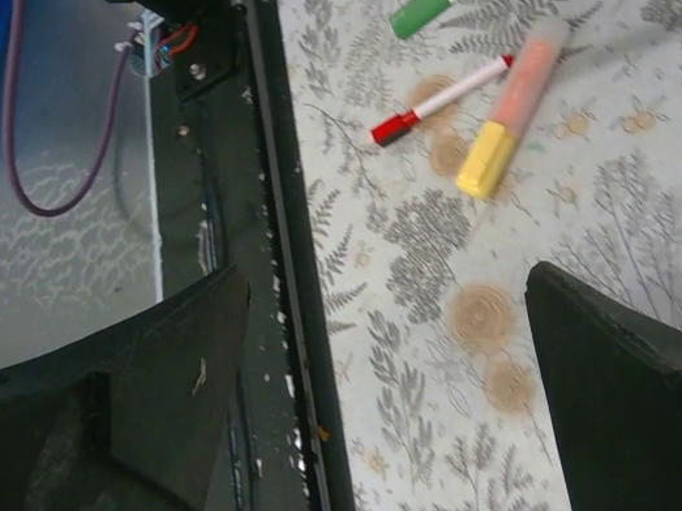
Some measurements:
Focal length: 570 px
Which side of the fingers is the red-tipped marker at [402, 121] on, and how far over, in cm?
right: 0.9 cm
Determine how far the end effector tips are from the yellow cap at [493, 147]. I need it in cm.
20.3 cm
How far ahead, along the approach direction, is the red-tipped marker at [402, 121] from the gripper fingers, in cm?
20.5 cm
